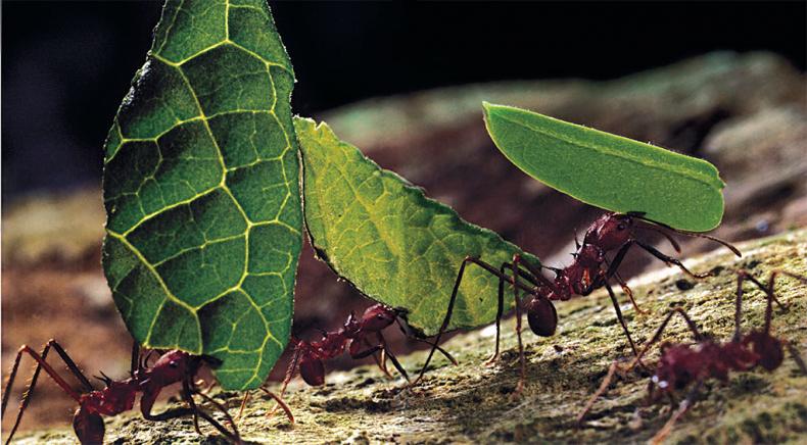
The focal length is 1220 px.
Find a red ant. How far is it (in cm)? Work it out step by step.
Pixel: (572, 276)
Edges: (416, 380), (725, 242)
Apparent size = √((725 - 416)² + (380 - 242)²) = 338 px
Real size ≈ 1.9 cm
Depth = focal length × real size / apparent size = 1220 × 1.9 / 338 = 6.9 cm
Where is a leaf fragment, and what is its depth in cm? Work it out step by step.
Pixel: (610, 169)
Edges: (485, 122), (722, 208)
Apparent size = √((722 - 485)² + (208 - 122)²) = 252 px
Real size ≈ 1.3 cm
Depth = focal length × real size / apparent size = 1220 × 1.3 / 252 = 6.3 cm
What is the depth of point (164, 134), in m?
0.06
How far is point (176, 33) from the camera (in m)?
0.06
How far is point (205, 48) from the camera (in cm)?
5.6
